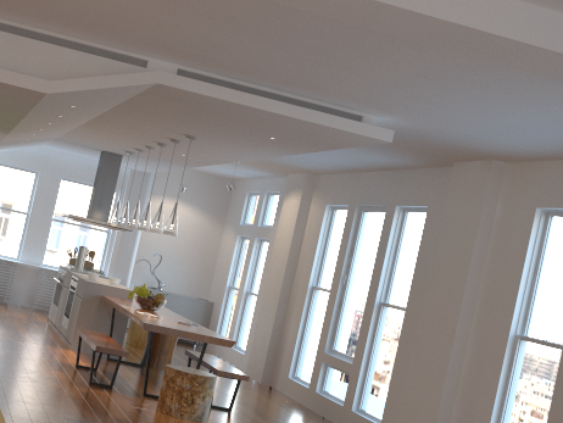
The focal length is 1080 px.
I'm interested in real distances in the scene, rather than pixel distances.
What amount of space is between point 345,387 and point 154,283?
6208mm

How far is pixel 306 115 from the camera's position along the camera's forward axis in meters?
7.89

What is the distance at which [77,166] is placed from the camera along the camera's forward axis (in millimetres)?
17205

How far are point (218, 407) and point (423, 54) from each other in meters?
5.47

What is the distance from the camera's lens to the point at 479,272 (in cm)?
915

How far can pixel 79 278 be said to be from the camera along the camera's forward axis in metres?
12.9

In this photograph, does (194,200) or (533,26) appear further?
(194,200)

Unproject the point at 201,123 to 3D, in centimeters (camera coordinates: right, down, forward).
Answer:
(-69, -76, 936)

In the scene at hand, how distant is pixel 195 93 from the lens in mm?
7660

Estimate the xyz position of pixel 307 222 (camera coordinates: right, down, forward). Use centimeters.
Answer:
(32, 14, 1360)

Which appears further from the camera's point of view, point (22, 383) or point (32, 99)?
point (22, 383)

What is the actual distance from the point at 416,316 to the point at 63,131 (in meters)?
4.93

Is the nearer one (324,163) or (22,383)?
(22,383)

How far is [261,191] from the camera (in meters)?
15.8

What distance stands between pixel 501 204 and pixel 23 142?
7.38 metres

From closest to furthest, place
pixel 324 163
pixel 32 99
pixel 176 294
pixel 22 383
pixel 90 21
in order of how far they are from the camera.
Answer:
pixel 90 21 < pixel 32 99 < pixel 22 383 < pixel 324 163 < pixel 176 294

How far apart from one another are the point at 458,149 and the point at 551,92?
2847mm

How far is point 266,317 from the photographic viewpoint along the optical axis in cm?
1390

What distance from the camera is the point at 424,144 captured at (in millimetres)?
9111

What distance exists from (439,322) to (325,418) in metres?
2.67

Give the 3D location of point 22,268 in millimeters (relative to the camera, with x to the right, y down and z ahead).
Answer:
(-4133, 915, 16964)

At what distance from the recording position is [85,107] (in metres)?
9.16

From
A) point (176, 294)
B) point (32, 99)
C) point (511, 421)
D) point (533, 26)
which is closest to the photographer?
point (533, 26)
